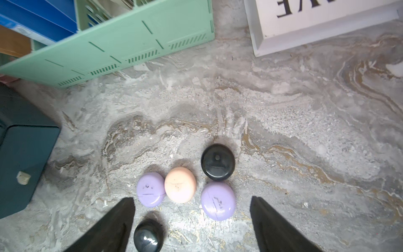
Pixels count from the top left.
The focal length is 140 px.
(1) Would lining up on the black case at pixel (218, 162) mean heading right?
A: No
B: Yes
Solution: B: Yes
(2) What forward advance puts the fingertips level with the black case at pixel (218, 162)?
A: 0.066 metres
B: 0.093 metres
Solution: B: 0.093 metres
